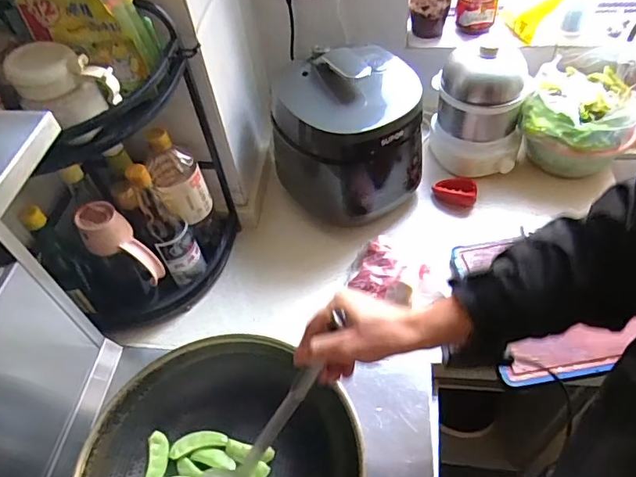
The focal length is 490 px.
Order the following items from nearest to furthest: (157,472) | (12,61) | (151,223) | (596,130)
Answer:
(12,61), (157,472), (151,223), (596,130)

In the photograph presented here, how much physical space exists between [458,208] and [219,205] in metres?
0.458

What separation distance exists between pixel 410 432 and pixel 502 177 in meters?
0.578

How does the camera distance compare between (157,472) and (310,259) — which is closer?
(157,472)

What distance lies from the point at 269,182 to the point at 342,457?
0.613 m

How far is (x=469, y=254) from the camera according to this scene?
0.838 m

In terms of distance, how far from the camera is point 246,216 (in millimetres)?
938

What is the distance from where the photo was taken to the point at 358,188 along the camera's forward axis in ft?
2.950

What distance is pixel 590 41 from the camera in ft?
3.332

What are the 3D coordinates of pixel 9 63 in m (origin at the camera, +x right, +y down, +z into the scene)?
(-0.330, -0.187, 0.537)

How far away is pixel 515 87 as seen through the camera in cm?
85.1

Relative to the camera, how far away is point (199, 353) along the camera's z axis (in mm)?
667

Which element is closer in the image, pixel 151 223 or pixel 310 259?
pixel 151 223

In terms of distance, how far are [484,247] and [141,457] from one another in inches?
24.36

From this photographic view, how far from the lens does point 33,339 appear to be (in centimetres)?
80.7

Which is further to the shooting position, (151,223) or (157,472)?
(151,223)

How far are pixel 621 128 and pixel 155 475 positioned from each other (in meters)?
0.926

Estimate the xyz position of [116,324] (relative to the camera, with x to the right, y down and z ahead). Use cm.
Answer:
(-33.2, 14.2, 81.6)

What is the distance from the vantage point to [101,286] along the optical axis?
2.622 feet

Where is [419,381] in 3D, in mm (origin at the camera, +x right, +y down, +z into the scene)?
(155, 217, 727)

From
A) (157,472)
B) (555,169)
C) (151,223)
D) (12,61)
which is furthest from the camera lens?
(555,169)

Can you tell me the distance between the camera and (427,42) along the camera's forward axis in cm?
101.8

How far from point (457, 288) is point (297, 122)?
44.0 centimetres
